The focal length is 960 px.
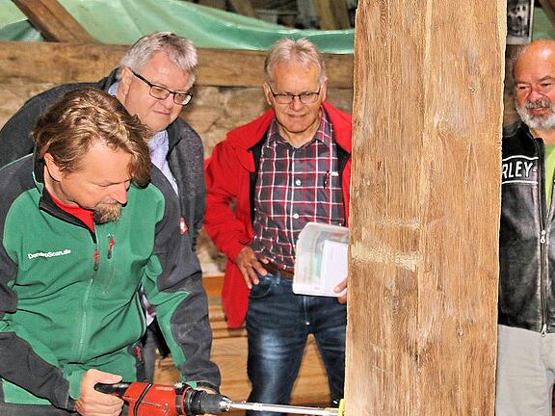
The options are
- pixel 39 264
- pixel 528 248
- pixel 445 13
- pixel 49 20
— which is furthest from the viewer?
pixel 49 20

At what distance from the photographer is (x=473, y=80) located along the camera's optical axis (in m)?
1.78

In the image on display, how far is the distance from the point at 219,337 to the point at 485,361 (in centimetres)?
320

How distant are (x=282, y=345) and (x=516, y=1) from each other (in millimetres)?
2206

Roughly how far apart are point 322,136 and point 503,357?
1.02m

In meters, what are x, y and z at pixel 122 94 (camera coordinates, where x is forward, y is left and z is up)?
(3.08, 0.49, 0.36)

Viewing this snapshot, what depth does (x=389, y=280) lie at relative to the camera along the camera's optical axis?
1864 millimetres

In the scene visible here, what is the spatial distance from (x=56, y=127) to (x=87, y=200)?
188mm

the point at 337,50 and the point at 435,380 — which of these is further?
the point at 337,50

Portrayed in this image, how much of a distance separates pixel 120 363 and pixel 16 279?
0.37m

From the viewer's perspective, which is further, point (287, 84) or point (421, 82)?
point (287, 84)

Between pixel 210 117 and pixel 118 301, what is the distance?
3.22 metres

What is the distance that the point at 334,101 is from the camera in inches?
228

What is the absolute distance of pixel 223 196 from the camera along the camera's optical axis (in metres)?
3.83

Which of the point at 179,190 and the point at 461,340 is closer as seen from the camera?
the point at 461,340

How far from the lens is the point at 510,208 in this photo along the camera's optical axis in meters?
3.29

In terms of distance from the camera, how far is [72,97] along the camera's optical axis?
2334mm

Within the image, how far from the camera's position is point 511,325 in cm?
330

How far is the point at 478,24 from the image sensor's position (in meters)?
1.77

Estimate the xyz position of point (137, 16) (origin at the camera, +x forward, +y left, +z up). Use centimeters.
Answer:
(542, 79, 108)

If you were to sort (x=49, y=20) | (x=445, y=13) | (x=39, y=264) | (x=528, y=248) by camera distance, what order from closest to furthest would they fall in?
(x=445, y=13)
(x=39, y=264)
(x=528, y=248)
(x=49, y=20)

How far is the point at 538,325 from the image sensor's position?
3.23 meters

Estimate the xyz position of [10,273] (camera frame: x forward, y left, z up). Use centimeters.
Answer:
(232, 64, -16)
